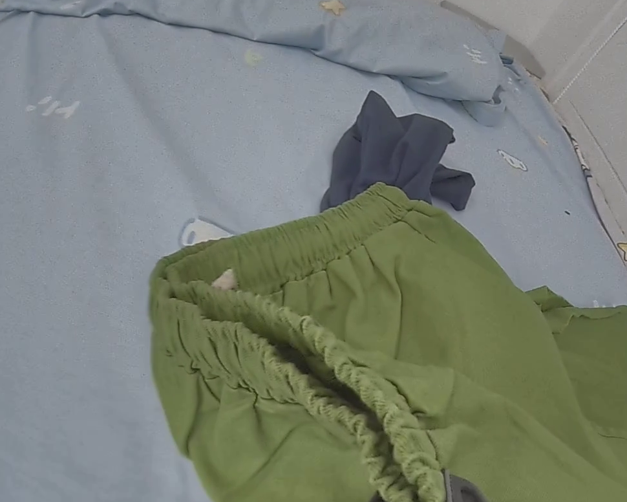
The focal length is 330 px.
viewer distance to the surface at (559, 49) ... 0.90m.
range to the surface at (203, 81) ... 0.34m.
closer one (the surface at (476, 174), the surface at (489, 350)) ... The surface at (489, 350).
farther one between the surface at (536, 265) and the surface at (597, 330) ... The surface at (536, 265).
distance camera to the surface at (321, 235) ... 0.20m.
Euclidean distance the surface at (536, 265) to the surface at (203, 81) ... 0.39m.
